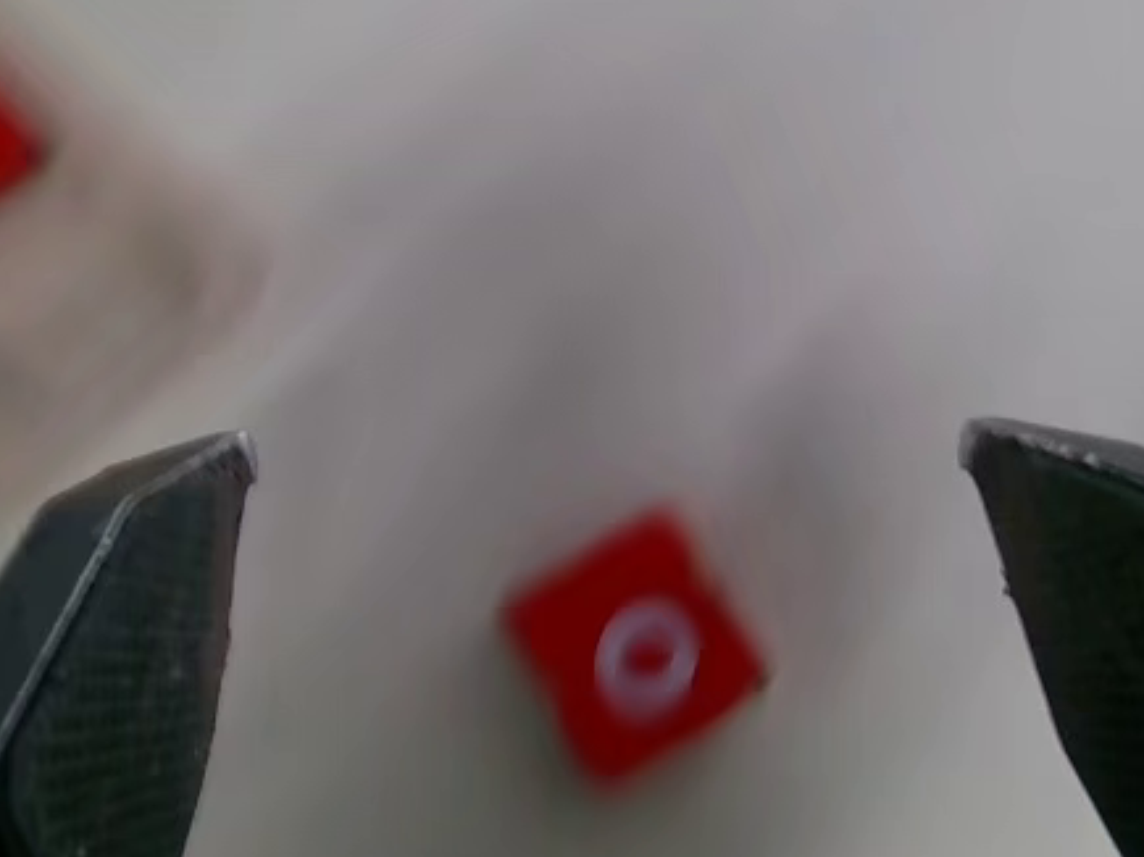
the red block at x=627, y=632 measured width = 28 millimetres
